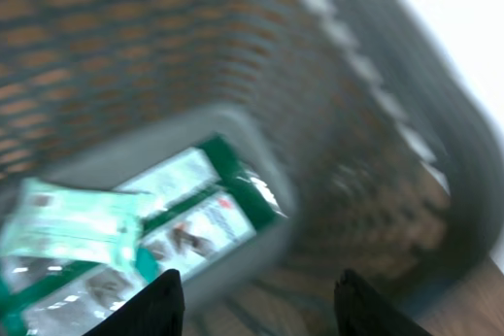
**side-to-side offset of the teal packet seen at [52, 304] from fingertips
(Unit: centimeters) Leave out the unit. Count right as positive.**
-20.8

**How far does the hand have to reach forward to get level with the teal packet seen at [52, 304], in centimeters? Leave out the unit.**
15.5

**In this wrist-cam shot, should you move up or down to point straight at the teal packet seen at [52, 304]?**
down

